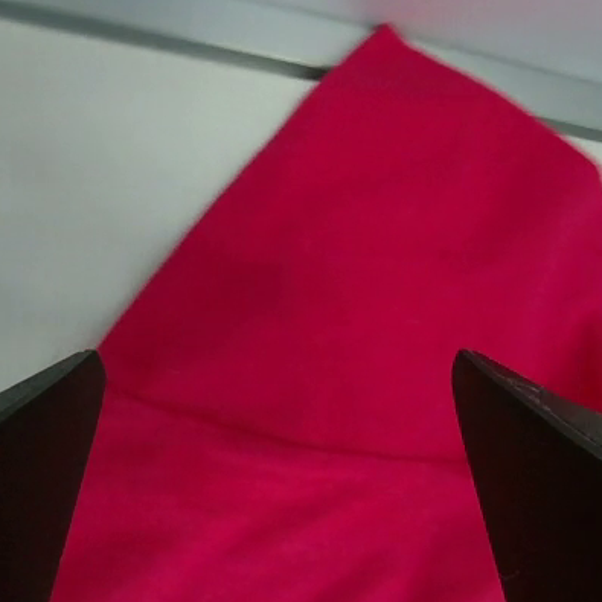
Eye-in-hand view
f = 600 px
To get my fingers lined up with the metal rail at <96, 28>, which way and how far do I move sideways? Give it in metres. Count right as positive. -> -0.068
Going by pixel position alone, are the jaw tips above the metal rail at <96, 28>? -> no
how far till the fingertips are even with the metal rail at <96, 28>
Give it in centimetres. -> 13.6
